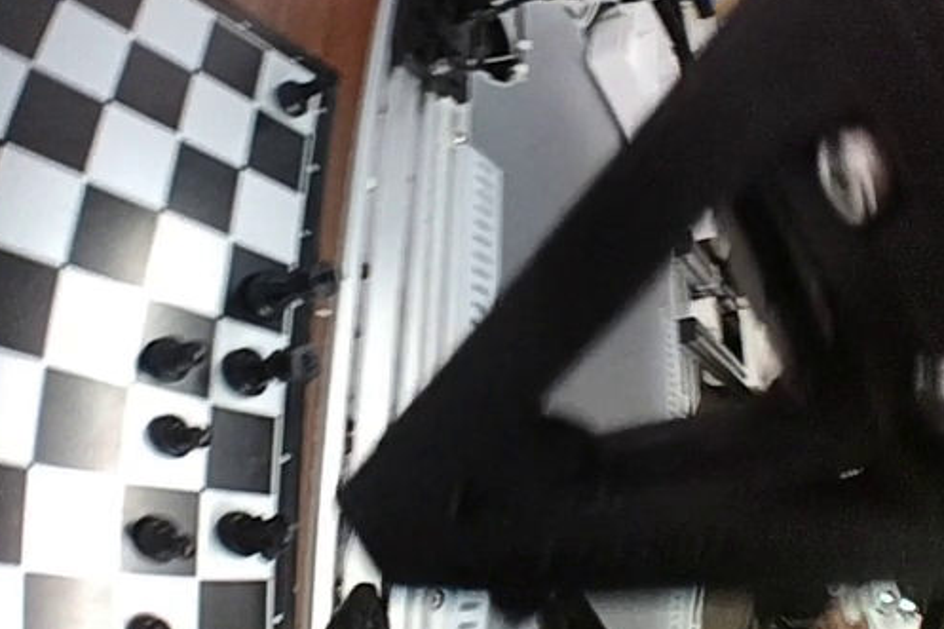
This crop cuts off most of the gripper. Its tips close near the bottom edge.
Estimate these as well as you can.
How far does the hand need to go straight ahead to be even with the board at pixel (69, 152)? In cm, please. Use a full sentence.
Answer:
The gripper's remaining advance to be level with the board at pixel (69, 152) is 12.0 centimetres.
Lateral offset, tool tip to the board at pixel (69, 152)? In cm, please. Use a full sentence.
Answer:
Compared with the fingertips, the board at pixel (69, 152) sits off to the side by 13.3 centimetres left.
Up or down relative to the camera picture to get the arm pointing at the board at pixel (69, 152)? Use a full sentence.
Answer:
To face the board at pixel (69, 152) head-on, the arm should shift in its camera frame up.
